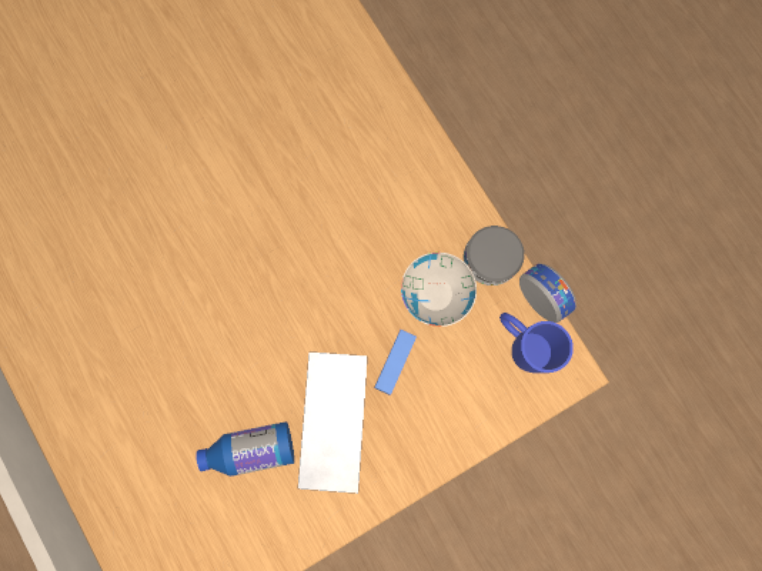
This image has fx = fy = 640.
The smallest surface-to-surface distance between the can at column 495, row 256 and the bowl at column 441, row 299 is 0.7 centimetres.
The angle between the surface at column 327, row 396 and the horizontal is 0 degrees.
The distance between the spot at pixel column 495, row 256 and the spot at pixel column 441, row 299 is 10.0 centimetres.
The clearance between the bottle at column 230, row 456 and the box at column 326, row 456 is 1.3 centimetres.
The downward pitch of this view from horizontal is 78 degrees.
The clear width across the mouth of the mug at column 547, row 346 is 6.3 centimetres.
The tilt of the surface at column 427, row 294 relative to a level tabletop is 1 degree.
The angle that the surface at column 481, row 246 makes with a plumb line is 90 degrees.
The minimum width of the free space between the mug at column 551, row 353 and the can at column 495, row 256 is 4.8 centimetres.
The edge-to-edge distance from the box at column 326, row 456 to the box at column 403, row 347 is 1.5 centimetres.
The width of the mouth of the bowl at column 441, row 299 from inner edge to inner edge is 10.6 centimetres.
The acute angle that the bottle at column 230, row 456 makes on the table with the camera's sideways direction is 12 degrees.
